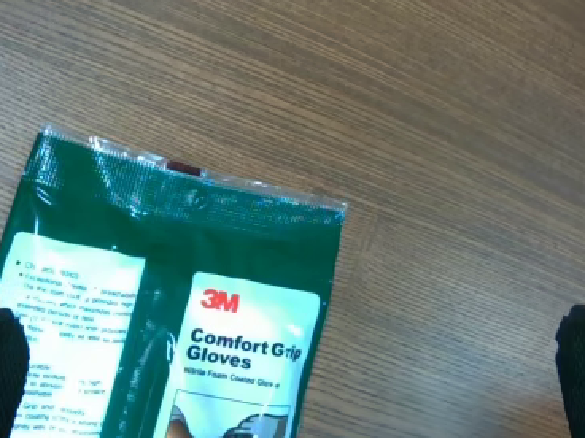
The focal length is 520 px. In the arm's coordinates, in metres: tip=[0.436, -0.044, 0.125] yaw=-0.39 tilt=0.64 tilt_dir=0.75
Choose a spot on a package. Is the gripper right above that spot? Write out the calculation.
Package: at (161, 275)
Where the gripper would land: (200, 268)
Gap right in the image ≈ -0.016 m
Gap up in the image ≈ -0.002 m
Image right, in the arm's axes = (cos(yaw), sin(yaw)) = (cos(-0.39), sin(-0.39)) = (0.925, -0.380)
Image up, in the arm's axes = (-sin(yaw), cos(yaw)) = (0.380, 0.925)
Move = gap right * image right + gap up * image up = -0.016 * (0.925, -0.380) + (-0.002) * (0.380, 0.925) = (-0.016, 0.004) m
New position = tip + move = (0.436, -0.044) + (-0.016, 0.004) = (0.420, -0.040) m
Length of the move = sqrt((-0.016)^2 + 0.004^2) = 0.016 m
Lined up (within 0.02 m)? 0.016 < 0.02, so yes
